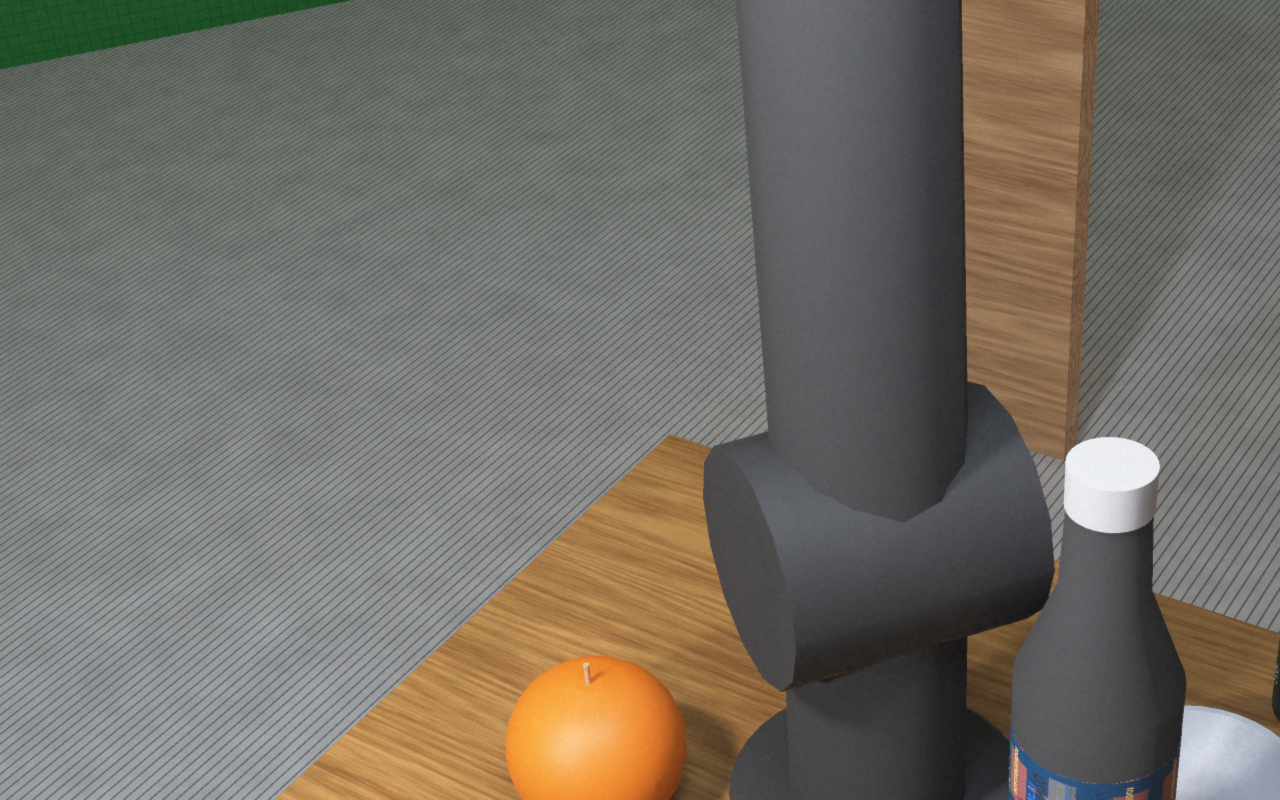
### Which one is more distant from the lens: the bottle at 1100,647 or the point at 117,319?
The point at 117,319.

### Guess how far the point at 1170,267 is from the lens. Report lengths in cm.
245.3 centimetres.

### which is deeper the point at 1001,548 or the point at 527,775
The point at 527,775.

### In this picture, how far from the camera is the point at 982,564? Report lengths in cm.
70.7 centimetres.

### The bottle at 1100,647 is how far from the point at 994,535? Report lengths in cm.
5.6 centimetres.

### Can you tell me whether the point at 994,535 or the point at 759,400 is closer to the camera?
The point at 994,535.

